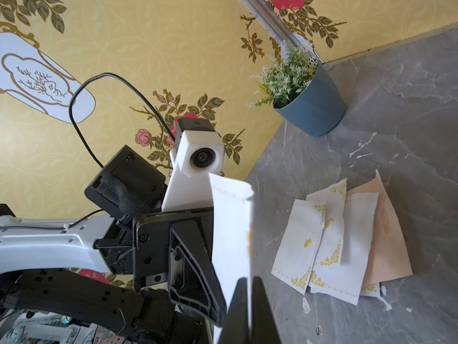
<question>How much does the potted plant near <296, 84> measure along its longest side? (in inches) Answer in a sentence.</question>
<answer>The length of the potted plant near <296, 84> is about 7.6 inches.</answer>
